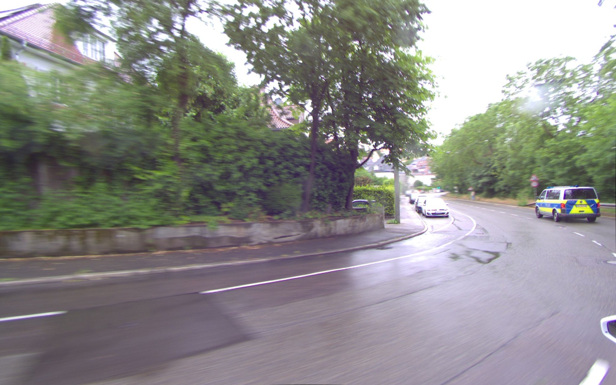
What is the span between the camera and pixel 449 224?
1792 centimetres

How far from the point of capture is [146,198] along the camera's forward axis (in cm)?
834

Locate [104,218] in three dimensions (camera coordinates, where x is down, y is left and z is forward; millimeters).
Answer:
(546, 4998, 7672)

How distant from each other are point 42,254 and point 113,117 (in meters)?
3.91

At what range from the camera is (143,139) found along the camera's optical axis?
8.73m

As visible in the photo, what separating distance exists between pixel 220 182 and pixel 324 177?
4227 mm

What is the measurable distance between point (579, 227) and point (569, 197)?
3.77 metres

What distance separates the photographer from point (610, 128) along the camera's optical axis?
21.2 meters

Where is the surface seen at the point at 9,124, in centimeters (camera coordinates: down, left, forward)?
(-156, 696, 730)

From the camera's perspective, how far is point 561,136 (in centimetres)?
3067

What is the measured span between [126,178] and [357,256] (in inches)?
361

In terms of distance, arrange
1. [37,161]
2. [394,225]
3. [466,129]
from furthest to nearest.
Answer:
[466,129] > [394,225] > [37,161]

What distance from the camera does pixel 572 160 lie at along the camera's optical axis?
25206mm

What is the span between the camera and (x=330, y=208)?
1317 centimetres

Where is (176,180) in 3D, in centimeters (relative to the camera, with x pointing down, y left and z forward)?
(-38, 365, 858)

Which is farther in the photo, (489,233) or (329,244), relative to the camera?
(489,233)

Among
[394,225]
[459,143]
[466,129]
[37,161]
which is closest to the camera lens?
[37,161]

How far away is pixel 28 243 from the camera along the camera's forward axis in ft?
22.6

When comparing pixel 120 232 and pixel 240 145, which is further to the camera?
pixel 240 145

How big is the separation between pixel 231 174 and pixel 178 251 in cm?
265

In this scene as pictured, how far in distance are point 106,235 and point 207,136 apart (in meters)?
3.70

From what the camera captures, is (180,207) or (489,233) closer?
(180,207)

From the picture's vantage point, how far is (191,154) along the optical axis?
874 centimetres
